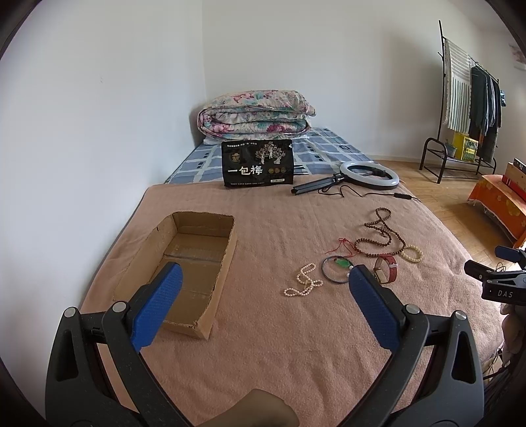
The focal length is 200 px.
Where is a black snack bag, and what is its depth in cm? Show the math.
Pixel: (265, 162)
Edges: (221, 164), (293, 161)
Size in pixels = √((293 − 221)² + (164 − 161)²) = 72 px
Actual size ≈ 23.7 cm
Depth = focal length × actual size ÷ size in pixels = 200 × 23.7 ÷ 72 = 65.8 cm
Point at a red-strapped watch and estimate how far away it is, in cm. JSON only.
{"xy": [382, 257], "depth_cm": 32.6}
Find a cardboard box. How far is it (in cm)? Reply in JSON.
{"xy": [200, 240], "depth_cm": 44.6}
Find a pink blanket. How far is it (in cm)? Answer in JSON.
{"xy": [311, 350], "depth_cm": 23.9}
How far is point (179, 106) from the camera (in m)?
0.955
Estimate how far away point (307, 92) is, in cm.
151.6
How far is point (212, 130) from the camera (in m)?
1.167
